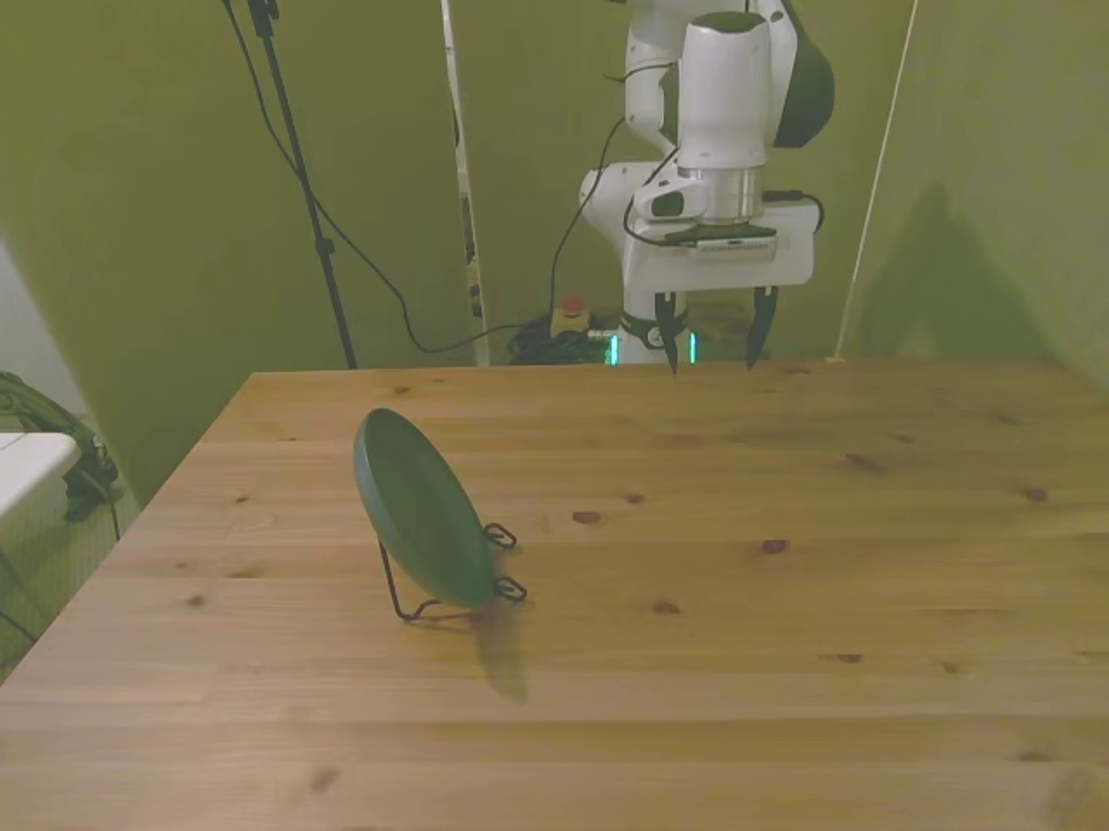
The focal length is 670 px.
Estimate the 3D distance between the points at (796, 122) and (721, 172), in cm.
12.1
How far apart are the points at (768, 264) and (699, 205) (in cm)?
10.5
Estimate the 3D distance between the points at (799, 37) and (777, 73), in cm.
7.8
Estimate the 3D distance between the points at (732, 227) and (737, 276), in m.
0.06
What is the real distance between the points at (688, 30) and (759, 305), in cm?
27.6
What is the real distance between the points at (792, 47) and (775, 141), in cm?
9.1
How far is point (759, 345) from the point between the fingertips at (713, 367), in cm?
5.7
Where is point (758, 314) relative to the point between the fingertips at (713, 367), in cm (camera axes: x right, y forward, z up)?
3.9, -4.1, 5.5
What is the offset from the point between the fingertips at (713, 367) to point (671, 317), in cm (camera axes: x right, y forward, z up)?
-5.4, -3.9, 5.2
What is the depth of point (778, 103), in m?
0.68
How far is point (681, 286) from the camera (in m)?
0.71
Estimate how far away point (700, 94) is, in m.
0.61
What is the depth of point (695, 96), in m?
0.61
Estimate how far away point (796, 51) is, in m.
0.68
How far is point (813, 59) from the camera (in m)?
0.67
